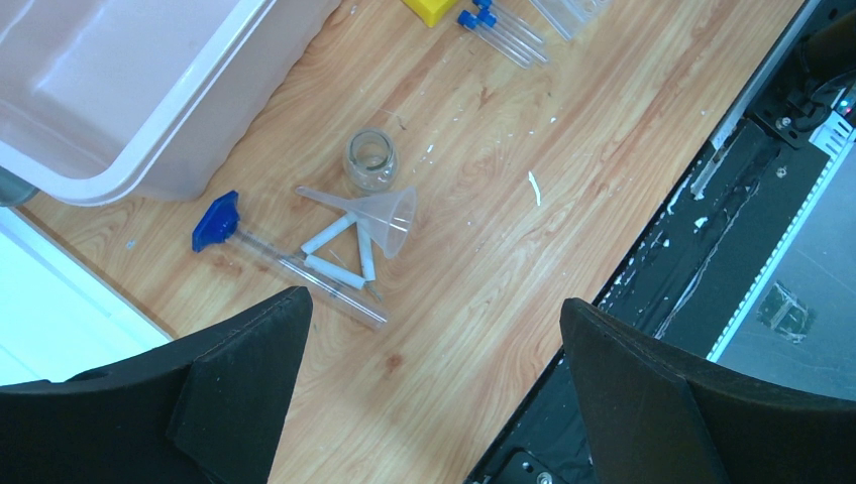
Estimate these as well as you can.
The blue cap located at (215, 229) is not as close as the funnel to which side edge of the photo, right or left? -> right
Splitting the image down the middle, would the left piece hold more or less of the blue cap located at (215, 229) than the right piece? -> more
